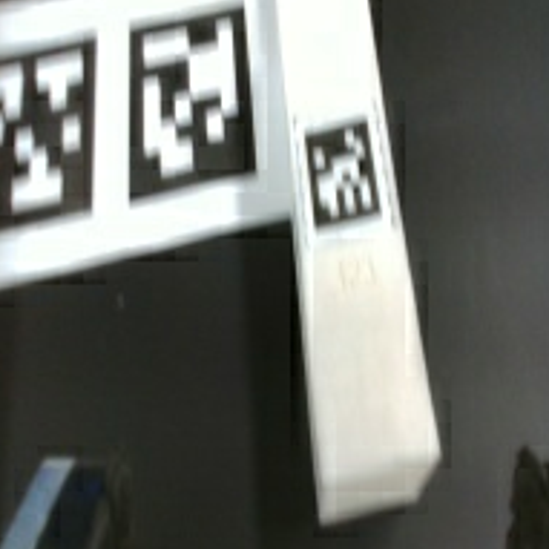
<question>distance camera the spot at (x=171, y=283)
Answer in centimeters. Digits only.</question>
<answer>16.1</answer>
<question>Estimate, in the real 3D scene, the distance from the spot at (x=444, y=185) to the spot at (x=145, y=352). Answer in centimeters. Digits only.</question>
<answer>11.1</answer>
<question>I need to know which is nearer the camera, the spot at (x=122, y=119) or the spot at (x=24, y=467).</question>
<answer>spot at (x=24, y=467)</answer>
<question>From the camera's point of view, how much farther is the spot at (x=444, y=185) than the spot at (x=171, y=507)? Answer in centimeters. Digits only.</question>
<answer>2.2</answer>
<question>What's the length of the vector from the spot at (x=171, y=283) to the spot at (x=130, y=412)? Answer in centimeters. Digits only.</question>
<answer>2.8</answer>
